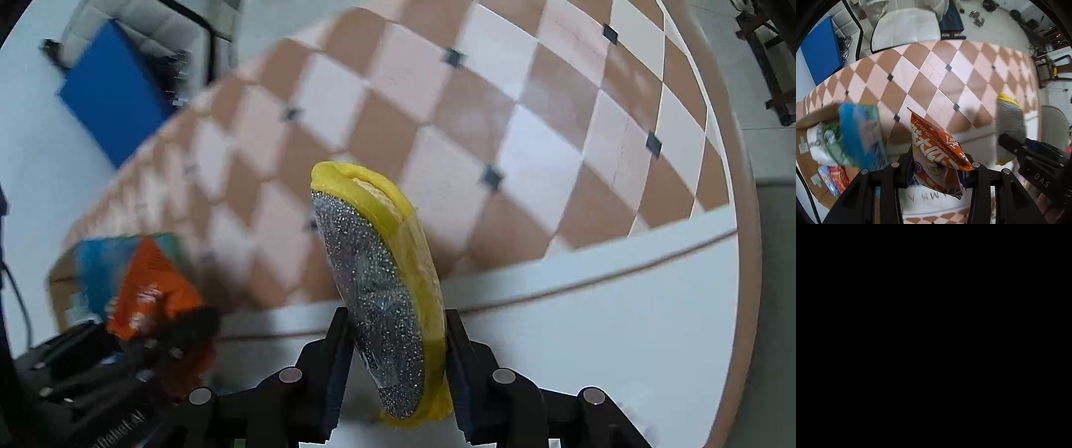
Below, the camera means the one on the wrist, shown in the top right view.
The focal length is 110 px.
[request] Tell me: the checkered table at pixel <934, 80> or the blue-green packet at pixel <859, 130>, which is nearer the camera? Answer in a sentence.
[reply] Between the checkered table at pixel <934, 80> and the blue-green packet at pixel <859, 130>, the lens is nearest to the blue-green packet.
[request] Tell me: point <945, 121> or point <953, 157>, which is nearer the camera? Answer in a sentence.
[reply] Between point <945, 121> and point <953, 157>, the lens is nearest to point <953, 157>.
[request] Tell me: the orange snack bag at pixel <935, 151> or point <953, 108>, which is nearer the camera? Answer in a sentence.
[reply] Between the orange snack bag at pixel <935, 151> and point <953, 108>, the lens is nearest to the orange snack bag at pixel <935, 151>.
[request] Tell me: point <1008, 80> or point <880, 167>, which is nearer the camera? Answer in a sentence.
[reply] Between point <1008, 80> and point <880, 167>, the lens is nearest to point <880, 167>.
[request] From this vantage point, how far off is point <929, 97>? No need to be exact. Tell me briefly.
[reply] Point <929, 97> is at a depth of 8 inches.
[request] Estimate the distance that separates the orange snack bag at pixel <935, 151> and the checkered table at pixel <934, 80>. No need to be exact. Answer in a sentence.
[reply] In the real scene, the orange snack bag at pixel <935, 151> and the checkered table at pixel <934, 80> are separated by 6 inches, point to point.
